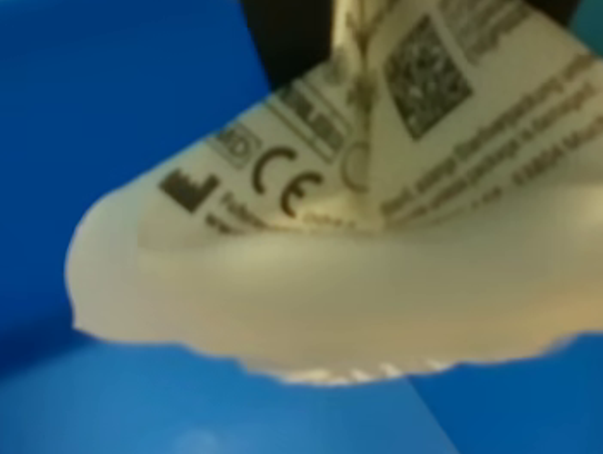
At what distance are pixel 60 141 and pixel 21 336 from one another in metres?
0.074

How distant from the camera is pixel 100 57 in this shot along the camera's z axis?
255 mm

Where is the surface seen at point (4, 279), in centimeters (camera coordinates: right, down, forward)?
(-8.0, 1.4, 29.4)

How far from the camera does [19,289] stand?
301 mm

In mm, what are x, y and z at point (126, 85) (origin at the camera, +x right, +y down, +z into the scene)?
(-43, -35, 265)

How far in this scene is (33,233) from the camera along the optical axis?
0.944 ft

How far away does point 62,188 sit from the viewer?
28.0 cm

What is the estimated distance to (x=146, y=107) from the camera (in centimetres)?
27.4

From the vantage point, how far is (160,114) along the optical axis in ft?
0.913

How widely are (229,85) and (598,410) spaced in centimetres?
12.5

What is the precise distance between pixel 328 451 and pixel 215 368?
4.6cm

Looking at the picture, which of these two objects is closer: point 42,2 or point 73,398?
point 42,2

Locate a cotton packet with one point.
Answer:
[444,219]

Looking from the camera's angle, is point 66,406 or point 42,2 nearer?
point 42,2

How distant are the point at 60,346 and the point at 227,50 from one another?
112 millimetres

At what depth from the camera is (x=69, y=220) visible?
0.289m

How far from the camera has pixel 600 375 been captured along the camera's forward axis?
216 mm
